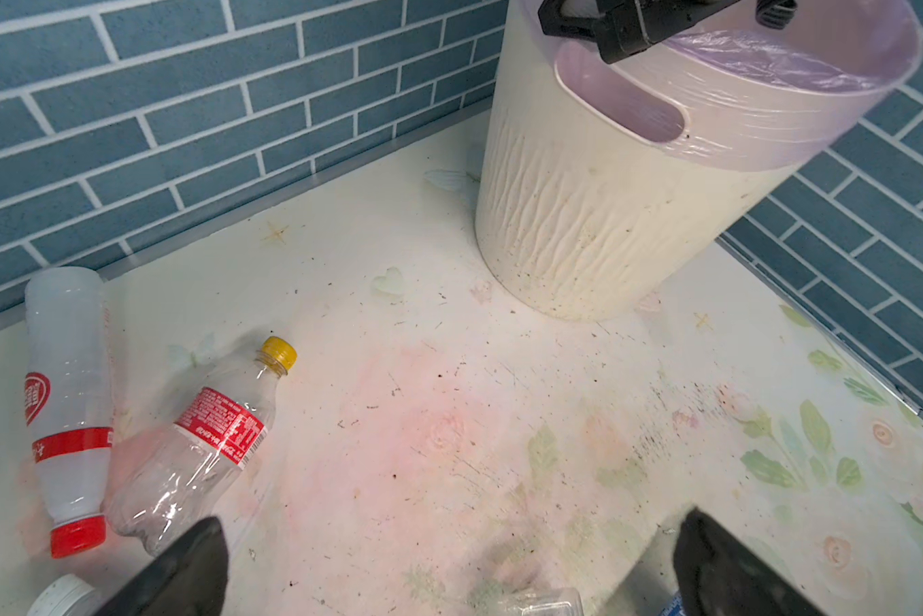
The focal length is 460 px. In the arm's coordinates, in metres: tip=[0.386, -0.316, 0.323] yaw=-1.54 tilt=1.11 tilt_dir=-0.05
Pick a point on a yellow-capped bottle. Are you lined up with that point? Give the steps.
Yellow-capped bottle: at (208, 444)
Going straight down, the gripper lands at: (382, 591)
Error right in the image ≈ -0.133 m
Error up in the image ≈ 0.078 m
Image right, in the arm's axes = (cos(yaw), sin(yaw)) = (cos(-1.54), sin(-1.54)) = (0.031, -1.000)
Image up, in the arm's axes = (-sin(yaw), cos(yaw)) = (1.000, 0.031)
Move = error right × image right + error up × image up = -0.133 × (0.031, -1.000) + 0.078 × (1.000, 0.031) = (0.074, 0.135) m
New position = tip + move = (0.386, -0.316) + (0.074, 0.135) = (0.460, -0.181) m
Length of the move = √(0.074² + 0.135²) = 0.154 m
Lined up (within 0.02 m)? 0.154 ≥ 0.02, so no
